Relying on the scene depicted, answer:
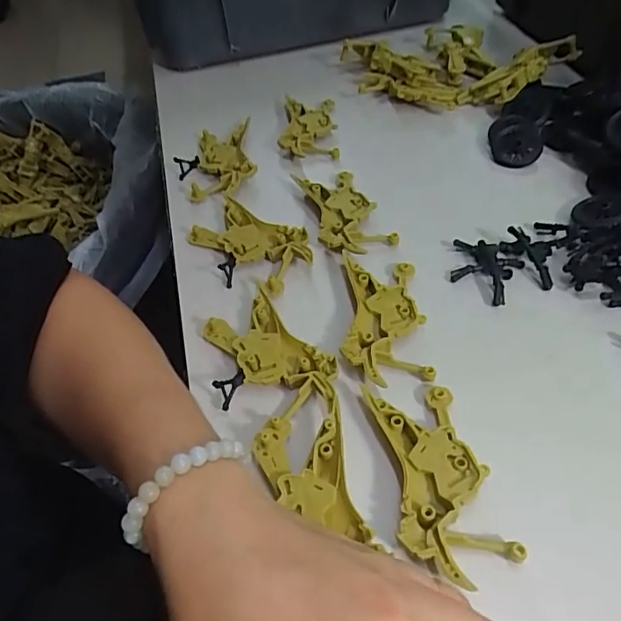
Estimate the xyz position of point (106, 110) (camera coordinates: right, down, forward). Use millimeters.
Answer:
(-303, -298, 786)

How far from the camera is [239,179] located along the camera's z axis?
419mm

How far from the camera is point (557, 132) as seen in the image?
0.42 meters

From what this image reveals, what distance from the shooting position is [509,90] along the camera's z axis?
0.46 meters

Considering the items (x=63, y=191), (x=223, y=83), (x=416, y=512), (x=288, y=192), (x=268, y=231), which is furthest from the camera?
(x=63, y=191)

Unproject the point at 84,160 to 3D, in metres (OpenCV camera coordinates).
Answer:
(-0.364, -0.241, 0.854)

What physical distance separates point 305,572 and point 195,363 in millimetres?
173

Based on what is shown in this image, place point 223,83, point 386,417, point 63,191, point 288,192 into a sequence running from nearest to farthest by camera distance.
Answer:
point 386,417, point 288,192, point 223,83, point 63,191

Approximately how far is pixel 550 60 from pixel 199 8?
1.169 feet

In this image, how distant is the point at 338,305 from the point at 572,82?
333 mm

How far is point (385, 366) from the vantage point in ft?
0.99

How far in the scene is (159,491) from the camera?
0.650 ft

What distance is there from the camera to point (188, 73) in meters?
0.59

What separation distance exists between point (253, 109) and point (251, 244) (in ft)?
0.77

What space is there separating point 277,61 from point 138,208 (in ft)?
0.77

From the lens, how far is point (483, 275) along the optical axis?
345 mm

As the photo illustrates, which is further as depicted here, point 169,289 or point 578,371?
point 169,289

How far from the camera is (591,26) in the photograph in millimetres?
445

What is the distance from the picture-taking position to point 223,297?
1.176 ft

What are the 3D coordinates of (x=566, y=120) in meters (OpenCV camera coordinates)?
(0.210, -0.156, 0.436)

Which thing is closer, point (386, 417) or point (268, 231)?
point (386, 417)

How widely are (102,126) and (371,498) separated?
0.74 metres

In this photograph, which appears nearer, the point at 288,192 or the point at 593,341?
the point at 593,341
